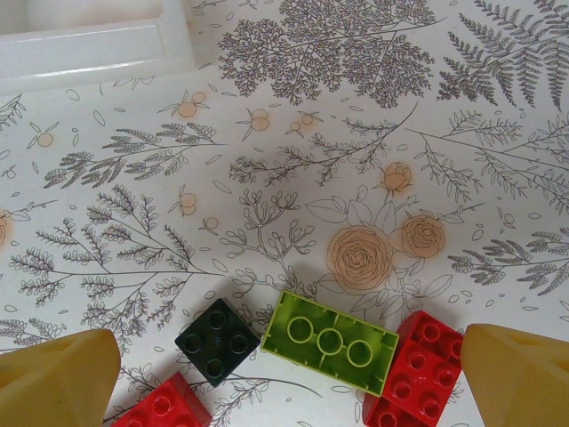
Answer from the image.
### I need to know whether the long lime brick at <308, 334> is too wide for fingers that open to 1 centimeter. Is it? (yes/no)
Yes.

### Assess: is the square black four-stud brick at <218, 342> narrow enough for a finger spread of 5 centimeters? (yes/no)
Yes.

### For the long lime brick at <308, 334>, the stationary target, which direction must the square black four-stud brick at <218, 342> be moved horizontally in the image?
Right.

### which way does the red plastic brick at <425, 368> need to move to get to the long lime brick at <308, 334>? left or right?
Left.

